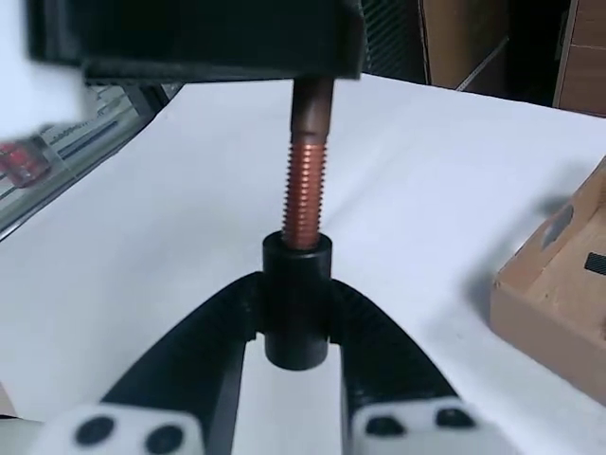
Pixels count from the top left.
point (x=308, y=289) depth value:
12.9 cm
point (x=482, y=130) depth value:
50.3 cm
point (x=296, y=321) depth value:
13.2 cm
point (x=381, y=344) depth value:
10.4 cm
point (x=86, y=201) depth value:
59.1 cm
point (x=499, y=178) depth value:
44.5 cm
